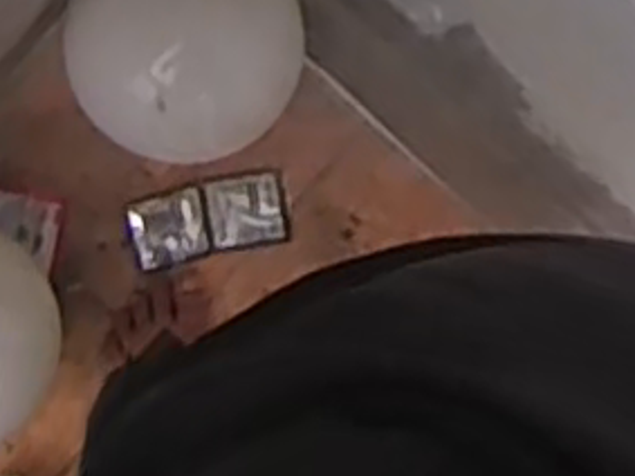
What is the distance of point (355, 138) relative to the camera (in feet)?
4.77

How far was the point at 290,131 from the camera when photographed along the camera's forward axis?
4.714 feet

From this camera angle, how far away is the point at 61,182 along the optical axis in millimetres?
1370

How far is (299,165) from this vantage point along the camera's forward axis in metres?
1.45

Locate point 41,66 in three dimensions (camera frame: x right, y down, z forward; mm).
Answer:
(-263, -164, 1312)

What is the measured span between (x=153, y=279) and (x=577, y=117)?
0.45 m

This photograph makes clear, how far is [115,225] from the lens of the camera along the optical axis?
1.41m

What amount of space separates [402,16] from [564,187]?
0.23 metres

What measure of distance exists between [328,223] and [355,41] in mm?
193

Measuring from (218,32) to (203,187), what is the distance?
240mm

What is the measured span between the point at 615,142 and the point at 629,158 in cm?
2.0

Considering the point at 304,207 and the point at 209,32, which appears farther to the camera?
the point at 304,207

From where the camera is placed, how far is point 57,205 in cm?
137.8

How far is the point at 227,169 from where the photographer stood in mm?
1424

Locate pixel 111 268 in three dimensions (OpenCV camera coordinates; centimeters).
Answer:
(-21.0, 3.1, 140.7)

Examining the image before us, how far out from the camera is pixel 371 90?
143.9 centimetres

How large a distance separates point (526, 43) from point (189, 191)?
371 millimetres

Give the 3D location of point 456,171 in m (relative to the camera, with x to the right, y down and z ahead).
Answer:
(0.144, -0.069, 1.459)

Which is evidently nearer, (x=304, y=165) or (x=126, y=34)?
(x=126, y=34)

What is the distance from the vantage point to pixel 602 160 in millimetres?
1332
